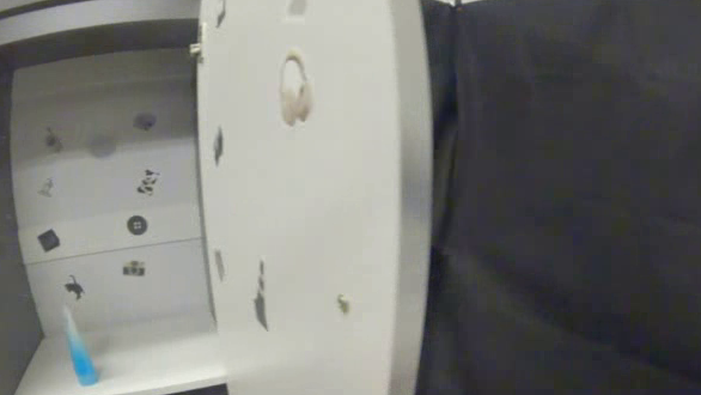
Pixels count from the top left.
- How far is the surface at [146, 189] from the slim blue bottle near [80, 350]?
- 35.5 centimeters
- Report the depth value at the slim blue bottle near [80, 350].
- 40.2 centimeters
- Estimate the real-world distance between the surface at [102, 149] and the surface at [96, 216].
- 14.3 centimeters
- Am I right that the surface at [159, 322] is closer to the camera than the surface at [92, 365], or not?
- no
